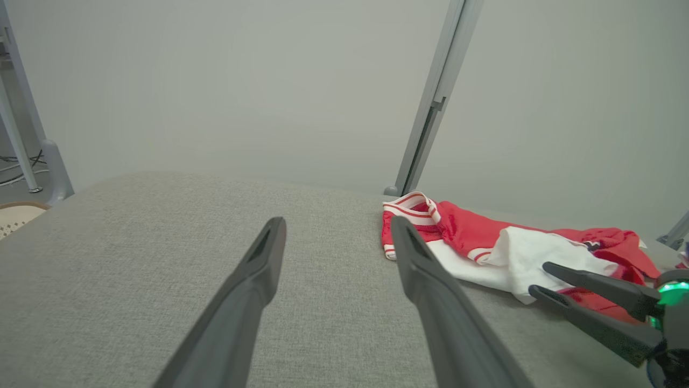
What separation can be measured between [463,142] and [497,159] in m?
0.118

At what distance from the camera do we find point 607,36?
1.933 feet

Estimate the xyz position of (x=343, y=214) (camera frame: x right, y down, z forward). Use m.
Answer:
(-0.005, 0.012, 0.356)

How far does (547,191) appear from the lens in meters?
0.796

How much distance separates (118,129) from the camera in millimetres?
639

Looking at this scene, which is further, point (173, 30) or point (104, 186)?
point (173, 30)

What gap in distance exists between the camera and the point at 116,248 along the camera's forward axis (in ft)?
0.786

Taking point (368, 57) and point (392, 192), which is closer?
point (368, 57)

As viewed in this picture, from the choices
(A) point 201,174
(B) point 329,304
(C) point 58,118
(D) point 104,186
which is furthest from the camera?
(C) point 58,118

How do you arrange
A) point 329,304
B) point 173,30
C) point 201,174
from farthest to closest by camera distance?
point 173,30
point 201,174
point 329,304

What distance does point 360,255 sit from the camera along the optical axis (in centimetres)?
28.0

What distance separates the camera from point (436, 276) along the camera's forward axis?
0.241 feet

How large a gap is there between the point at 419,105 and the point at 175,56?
22.65 inches

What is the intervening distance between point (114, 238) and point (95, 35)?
0.583 meters

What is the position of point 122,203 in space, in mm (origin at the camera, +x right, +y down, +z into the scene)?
(-267, -2, 305)

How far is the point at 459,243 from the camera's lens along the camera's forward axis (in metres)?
0.294

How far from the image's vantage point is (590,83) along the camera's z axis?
64.2 cm

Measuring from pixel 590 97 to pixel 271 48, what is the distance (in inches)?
31.64

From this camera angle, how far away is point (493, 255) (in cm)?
26.5

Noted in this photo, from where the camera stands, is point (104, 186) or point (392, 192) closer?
point (104, 186)

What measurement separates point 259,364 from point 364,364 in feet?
0.232

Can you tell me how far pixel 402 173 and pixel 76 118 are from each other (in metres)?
0.852

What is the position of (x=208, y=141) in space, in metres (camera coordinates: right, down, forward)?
(-0.359, -0.164, 0.674)
